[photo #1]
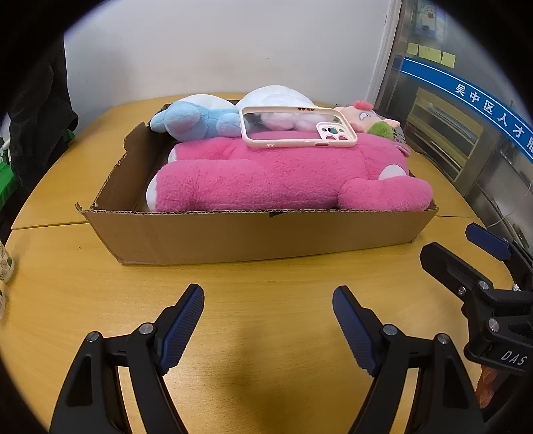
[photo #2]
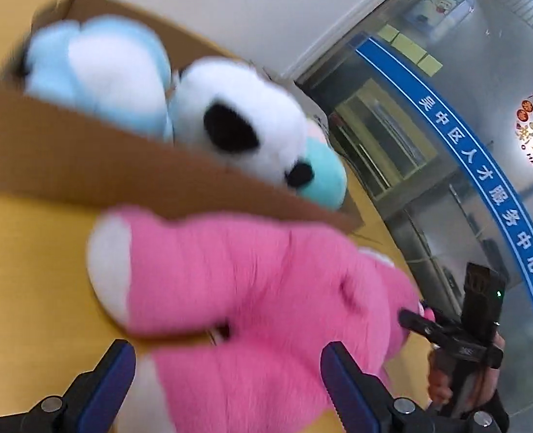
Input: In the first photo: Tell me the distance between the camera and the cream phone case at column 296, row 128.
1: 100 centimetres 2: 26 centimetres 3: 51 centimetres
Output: 2
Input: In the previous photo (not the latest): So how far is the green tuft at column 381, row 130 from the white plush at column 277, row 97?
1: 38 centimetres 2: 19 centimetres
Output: 2
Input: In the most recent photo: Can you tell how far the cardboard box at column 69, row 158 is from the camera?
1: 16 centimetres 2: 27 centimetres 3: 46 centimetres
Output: 1
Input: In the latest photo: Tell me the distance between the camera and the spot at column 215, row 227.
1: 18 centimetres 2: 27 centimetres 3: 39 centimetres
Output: 1
